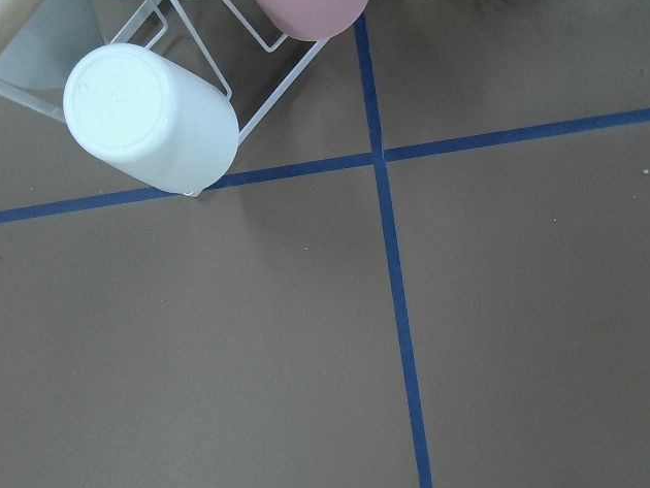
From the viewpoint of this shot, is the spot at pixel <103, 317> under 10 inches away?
no
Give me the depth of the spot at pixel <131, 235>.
15.8 inches
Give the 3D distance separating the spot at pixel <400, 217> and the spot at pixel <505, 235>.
3.2 inches
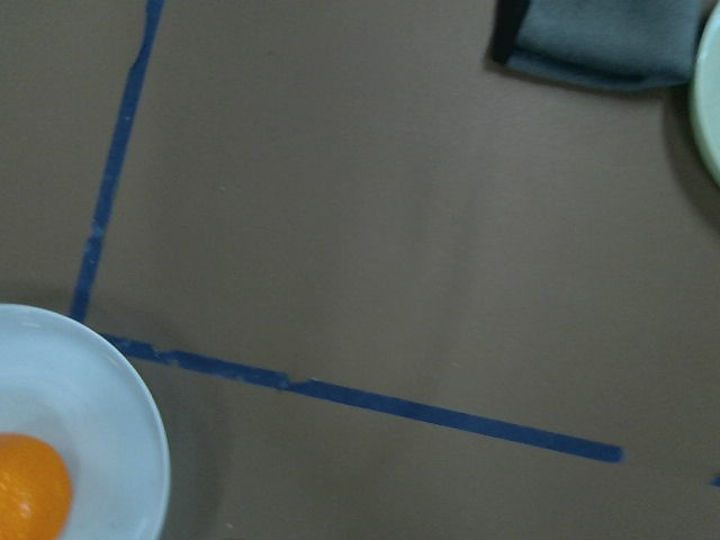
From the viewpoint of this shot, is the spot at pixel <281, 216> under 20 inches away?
yes
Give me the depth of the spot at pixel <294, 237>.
12.0 inches
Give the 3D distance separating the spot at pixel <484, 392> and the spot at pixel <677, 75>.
8.4 inches
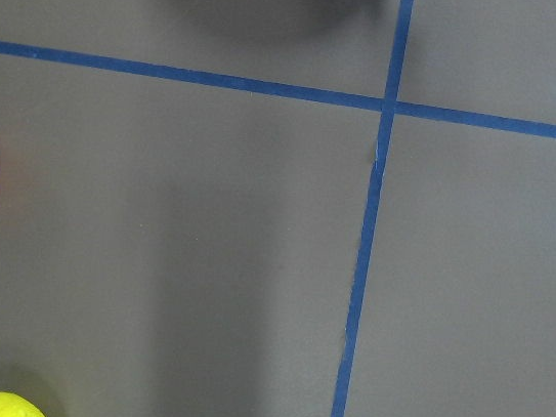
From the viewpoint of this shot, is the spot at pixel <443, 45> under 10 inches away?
no
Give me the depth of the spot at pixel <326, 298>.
14.6 inches
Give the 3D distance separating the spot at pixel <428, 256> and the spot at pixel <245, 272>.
5.7 inches
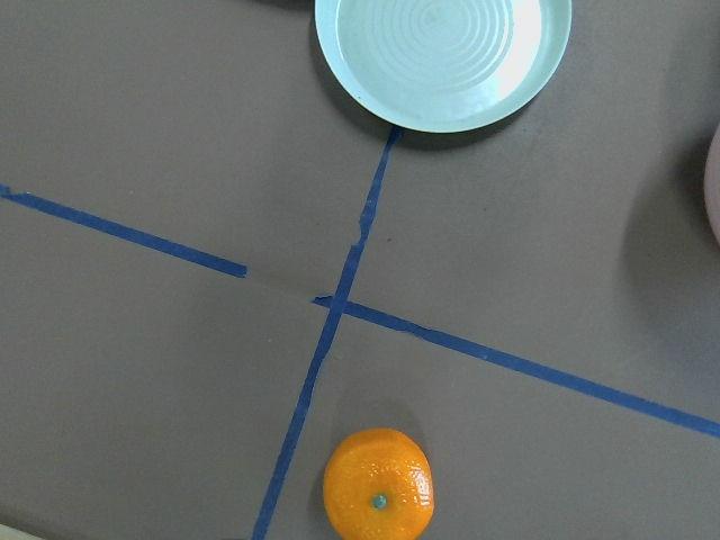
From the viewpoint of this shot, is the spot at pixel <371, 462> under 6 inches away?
no
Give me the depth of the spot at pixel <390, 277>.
14.9 inches
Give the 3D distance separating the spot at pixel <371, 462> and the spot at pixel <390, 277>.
5.1 inches
